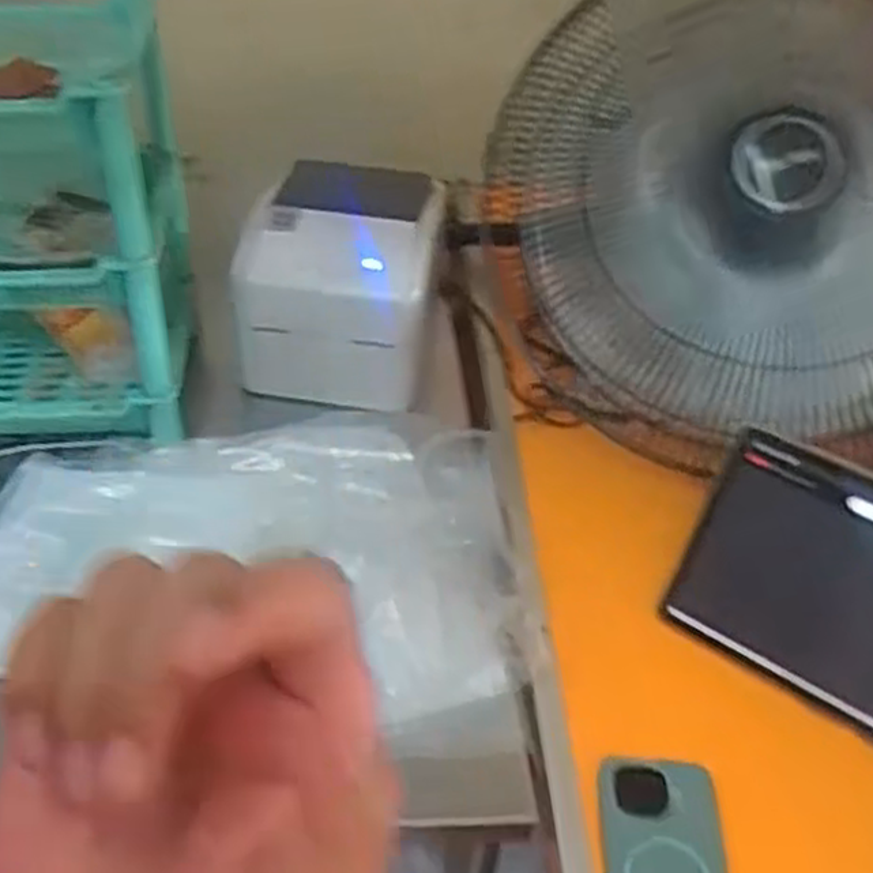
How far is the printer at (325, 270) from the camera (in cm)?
95.8
